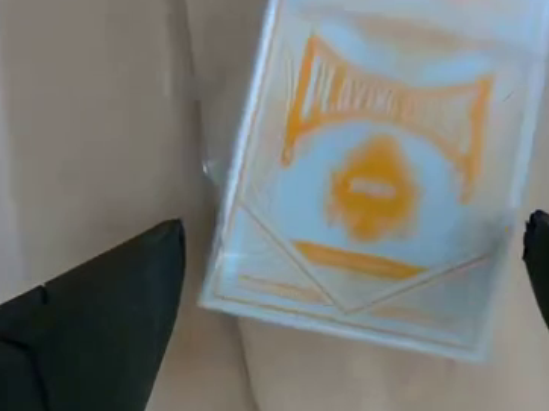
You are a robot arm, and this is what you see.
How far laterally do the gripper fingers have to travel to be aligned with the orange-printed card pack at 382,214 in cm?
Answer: Right 0.3 centimetres
